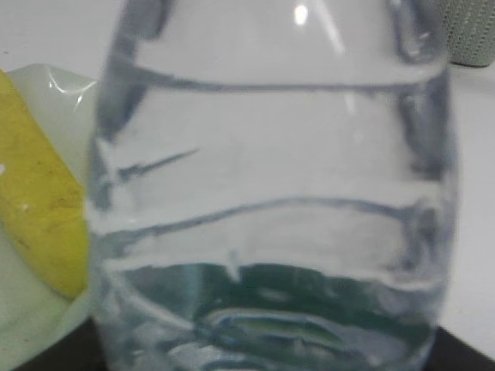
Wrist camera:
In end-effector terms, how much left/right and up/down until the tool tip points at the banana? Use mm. 101 to the left, 3 up
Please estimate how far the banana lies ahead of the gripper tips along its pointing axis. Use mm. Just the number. 79
